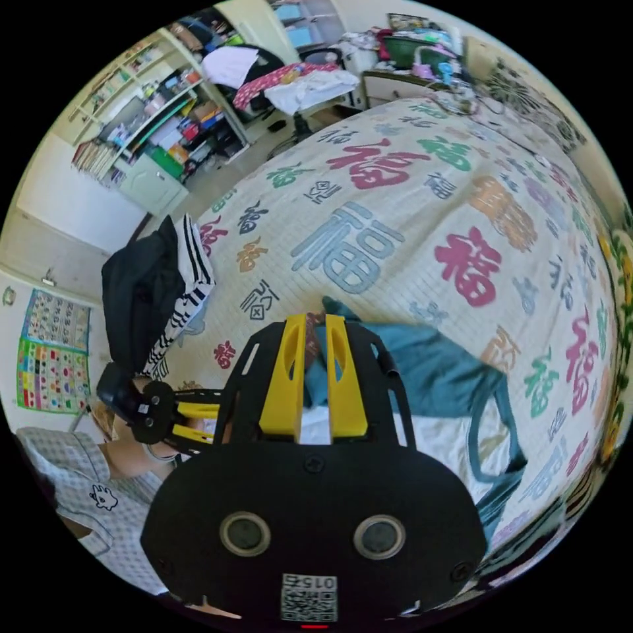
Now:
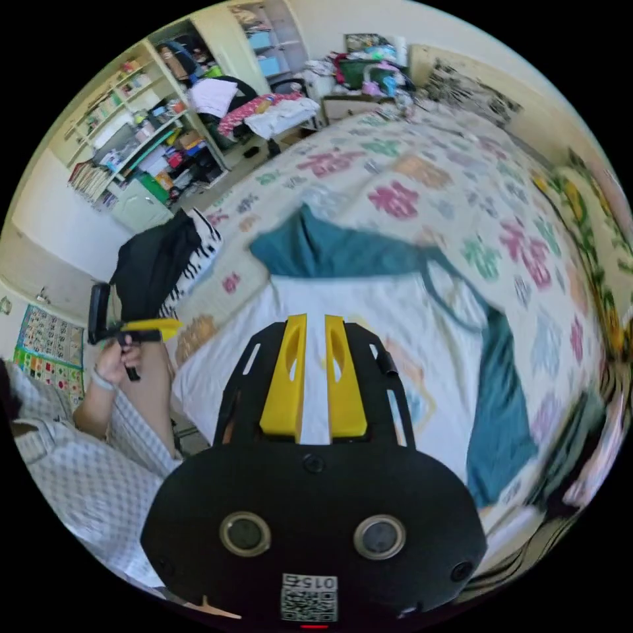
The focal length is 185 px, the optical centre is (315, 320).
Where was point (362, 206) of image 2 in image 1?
[424, 267]
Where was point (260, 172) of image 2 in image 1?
[276, 164]
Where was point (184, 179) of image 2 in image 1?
[201, 151]
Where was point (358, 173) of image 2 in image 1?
[418, 194]
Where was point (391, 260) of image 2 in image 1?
[442, 384]
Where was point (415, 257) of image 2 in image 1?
[473, 382]
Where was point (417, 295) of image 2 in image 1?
[453, 436]
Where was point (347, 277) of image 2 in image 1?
hidden
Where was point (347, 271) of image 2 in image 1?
hidden
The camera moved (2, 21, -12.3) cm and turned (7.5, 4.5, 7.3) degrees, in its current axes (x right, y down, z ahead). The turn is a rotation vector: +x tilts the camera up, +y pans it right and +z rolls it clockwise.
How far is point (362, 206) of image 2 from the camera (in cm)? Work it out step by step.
Match in image 1: (424, 267)
Lens distortion: too large to triangulate
Depth by eye ≈ 39.2 cm
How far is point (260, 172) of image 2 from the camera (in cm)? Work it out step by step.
Match in image 1: (276, 164)
Lens distortion: too large to triangulate
Depth by eye ≈ 56.4 cm
